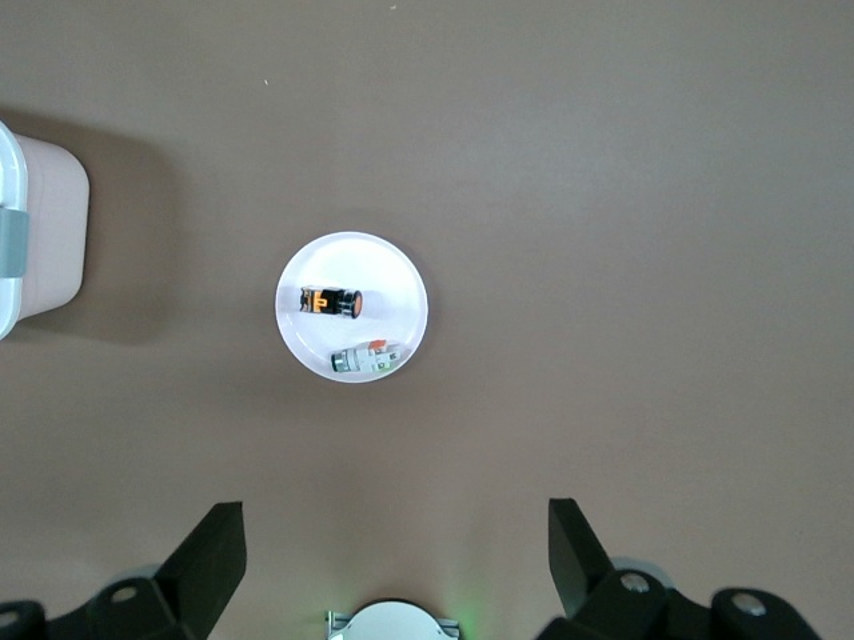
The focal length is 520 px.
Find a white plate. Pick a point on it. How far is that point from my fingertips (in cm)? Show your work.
Where the fingertips would meet: pixel (396, 510), depth ≈ 16.4 cm
White plate: pixel (351, 259), depth ≈ 62.0 cm
Forward = object depth - fingertip depth = 62.0 - 16.4 = 45.6 cm
Right of the fingertips ≈ -8.3 cm
Down from the fingertips ≈ -13.5 cm
Straight-line distance = sqrt(forward^2 + right^2 + down^2) = sqrt(45.6^2 + (-8.3)^2 + (-13.5)^2) = 48.3 cm
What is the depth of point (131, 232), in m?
0.628
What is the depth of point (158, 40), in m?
0.586
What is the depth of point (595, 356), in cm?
64.3
